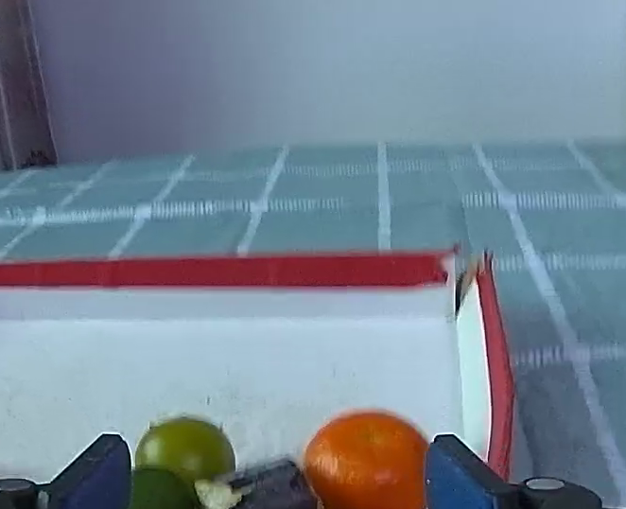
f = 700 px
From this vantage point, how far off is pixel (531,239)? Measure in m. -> 0.436m
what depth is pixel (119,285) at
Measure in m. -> 0.364m
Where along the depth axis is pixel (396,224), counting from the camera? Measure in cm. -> 47.2cm
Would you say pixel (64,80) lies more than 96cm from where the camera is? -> Yes
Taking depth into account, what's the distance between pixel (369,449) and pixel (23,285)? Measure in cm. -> 24.3cm
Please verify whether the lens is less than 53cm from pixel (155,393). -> Yes
